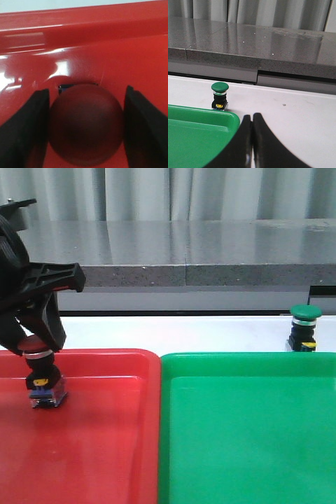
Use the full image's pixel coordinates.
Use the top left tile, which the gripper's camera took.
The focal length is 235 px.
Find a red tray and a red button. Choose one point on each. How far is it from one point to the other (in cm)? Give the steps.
Red tray: at (134, 40), depth ≈ 20.6 cm
Red button: at (86, 125), depth ≈ 10.7 cm
Offset in the image plane ≈ 6.1 cm
Depth offset = 20.6 − 10.7 = 9.9 cm
Distance = √(offset in the image plane² + depth offset²) = √(6.1² + 9.9²) = 11.6 cm
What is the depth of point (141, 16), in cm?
17.8
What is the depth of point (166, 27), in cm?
20.0
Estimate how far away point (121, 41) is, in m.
0.204
